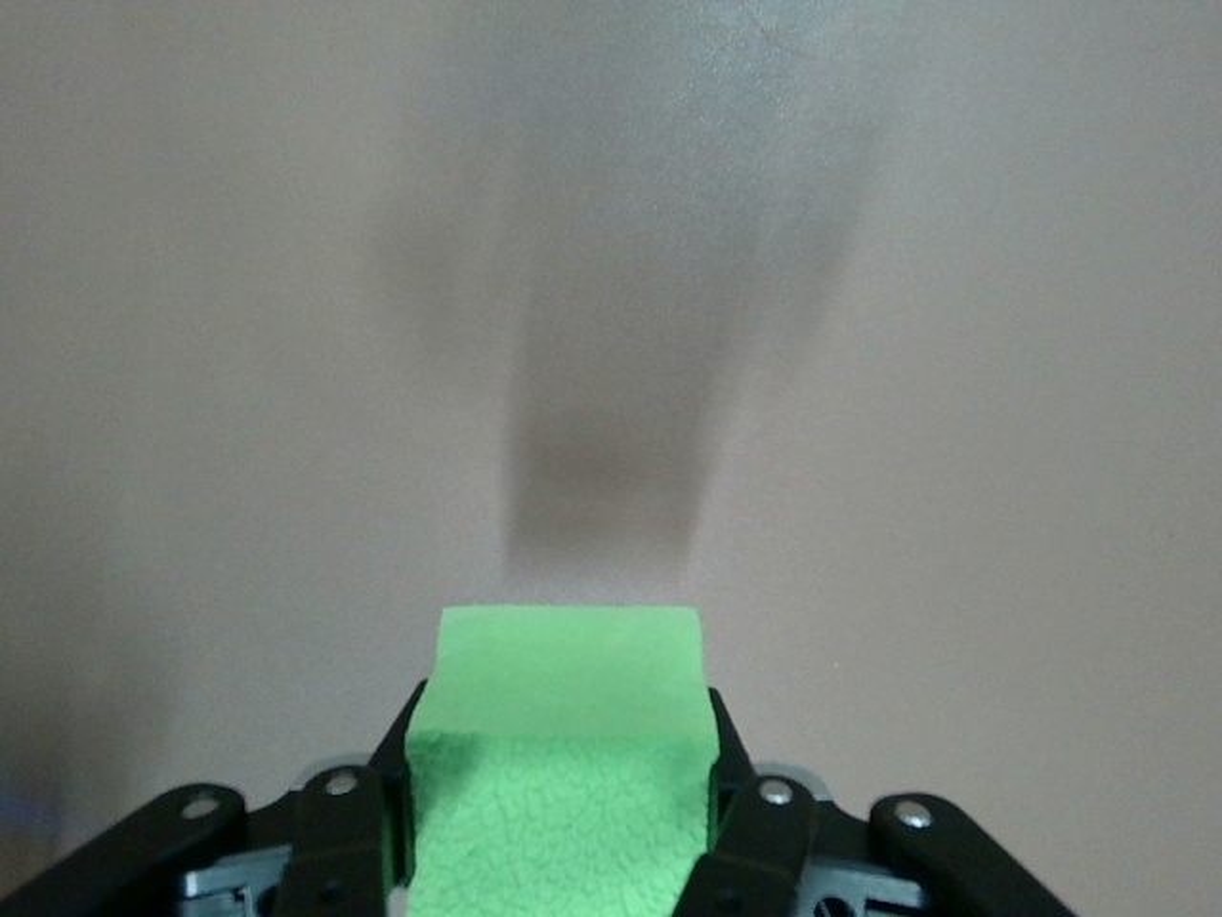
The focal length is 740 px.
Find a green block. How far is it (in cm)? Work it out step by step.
Location: (562, 734)
Edge pixels: (409, 761), (713, 761)
Apparent size = 713 − 409 = 304 px
True size ≈ 5.2 cm
Depth = focal length × true size ÷ apparent size = 740 × 5.2 ÷ 304 = 12.7 cm
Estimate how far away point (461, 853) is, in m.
0.125
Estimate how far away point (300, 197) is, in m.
0.235
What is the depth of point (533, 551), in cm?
26.0
